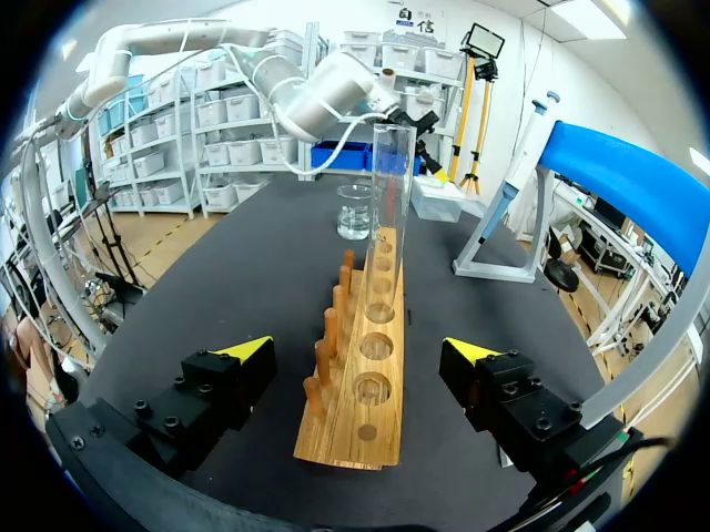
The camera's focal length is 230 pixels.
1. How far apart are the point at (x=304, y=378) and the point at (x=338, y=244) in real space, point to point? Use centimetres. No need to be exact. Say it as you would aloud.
twenty-five centimetres
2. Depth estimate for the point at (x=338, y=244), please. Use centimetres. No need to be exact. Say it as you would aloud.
forty centimetres
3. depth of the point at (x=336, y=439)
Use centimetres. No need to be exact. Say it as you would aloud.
nine centimetres
